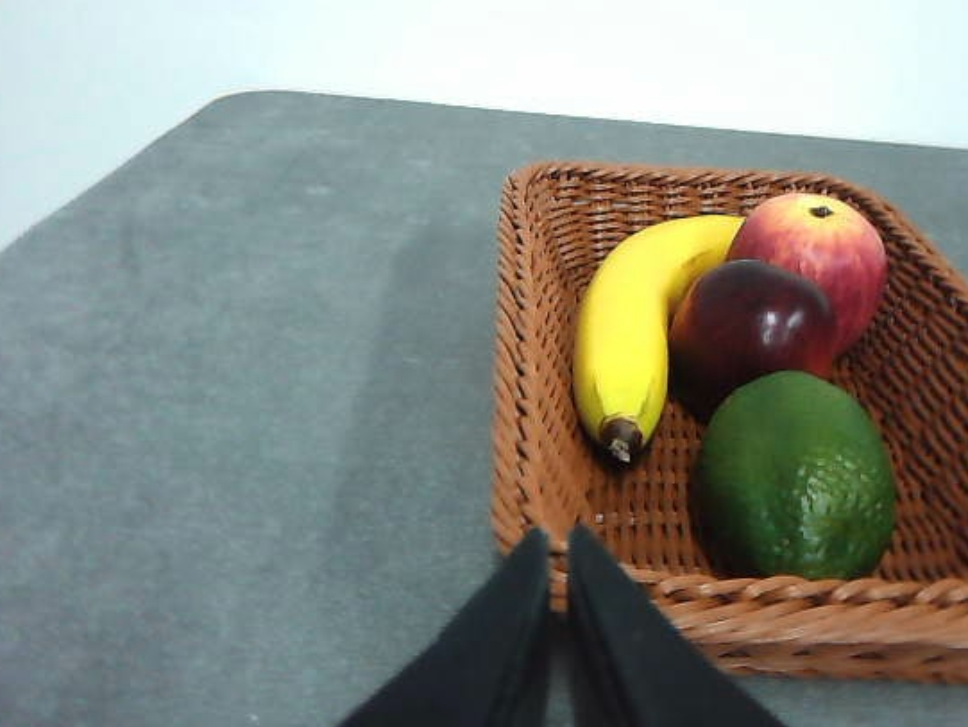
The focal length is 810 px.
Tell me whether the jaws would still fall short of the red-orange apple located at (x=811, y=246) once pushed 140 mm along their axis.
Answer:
Yep
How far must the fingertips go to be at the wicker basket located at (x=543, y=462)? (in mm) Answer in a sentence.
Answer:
The wicker basket located at (x=543, y=462) lies roughly 111 mm from the fingertips.
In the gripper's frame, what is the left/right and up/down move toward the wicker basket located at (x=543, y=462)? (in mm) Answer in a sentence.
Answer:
The sideways and vertical offset from the gripper's axis to the wicker basket located at (x=543, y=462) is 6 mm to the left and 40 mm down.
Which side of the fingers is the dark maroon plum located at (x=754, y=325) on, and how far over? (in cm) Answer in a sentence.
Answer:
Relative to the jaws, the side-to-side position of the dark maroon plum located at (x=754, y=325) is 7.0 cm to the right.
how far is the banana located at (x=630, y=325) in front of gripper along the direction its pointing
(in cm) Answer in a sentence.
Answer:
The forward offset of the banana located at (x=630, y=325) from the gripper's fingertips along the tool axis is 19.1 cm.
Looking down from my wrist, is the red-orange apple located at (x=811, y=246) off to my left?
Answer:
Nope
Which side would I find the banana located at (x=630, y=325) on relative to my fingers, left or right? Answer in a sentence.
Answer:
Aligning the TCP with the banana located at (x=630, y=325) requires a shift to the right.
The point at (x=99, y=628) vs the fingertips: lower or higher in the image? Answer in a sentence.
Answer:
The point at (x=99, y=628) is lower in the image.
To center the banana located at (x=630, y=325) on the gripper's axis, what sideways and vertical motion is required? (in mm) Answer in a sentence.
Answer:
In the gripper's own frame, pointing the fingers straight at the banana located at (x=630, y=325) calls for a shift of 27 mm to the right and 27 mm down.
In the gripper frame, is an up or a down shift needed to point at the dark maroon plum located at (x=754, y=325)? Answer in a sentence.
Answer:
In gripper coordinates, pointing straight at the dark maroon plum located at (x=754, y=325) requires the gripper to move down.
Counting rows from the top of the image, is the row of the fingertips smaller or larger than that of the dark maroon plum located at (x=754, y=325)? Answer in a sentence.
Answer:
The row number is larger for the fingertips.
